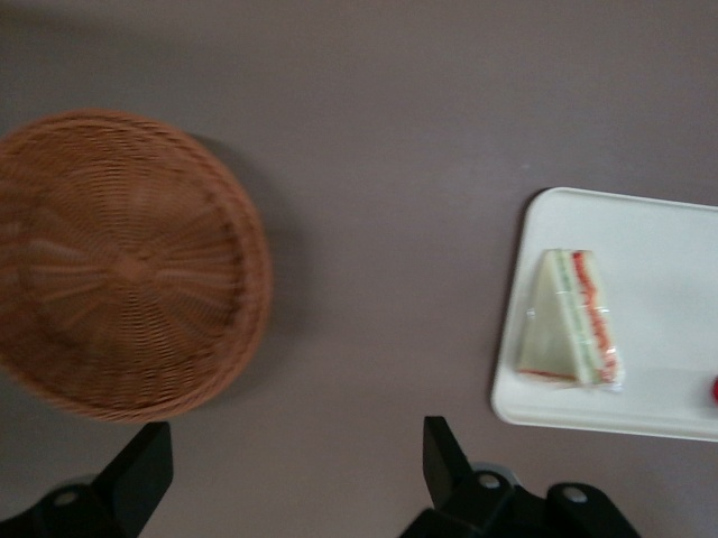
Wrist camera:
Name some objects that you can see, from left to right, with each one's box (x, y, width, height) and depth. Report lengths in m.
- brown wicker basket: [0, 110, 271, 311], 0.439 m
- white tray: [493, 188, 225, 254], 0.469 m
- wrapped sandwich: [518, 249, 107, 140], 0.404 m

